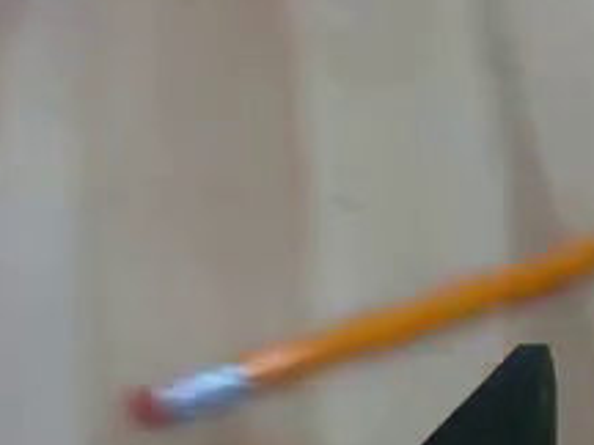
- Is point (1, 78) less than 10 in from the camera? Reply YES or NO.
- YES
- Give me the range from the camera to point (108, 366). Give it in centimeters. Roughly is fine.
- 17 cm
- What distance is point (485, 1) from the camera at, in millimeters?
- 214 mm
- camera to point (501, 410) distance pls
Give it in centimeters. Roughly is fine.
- 8 cm
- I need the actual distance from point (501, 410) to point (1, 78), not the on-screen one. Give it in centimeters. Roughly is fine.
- 14 cm
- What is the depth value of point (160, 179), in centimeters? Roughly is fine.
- 19 cm
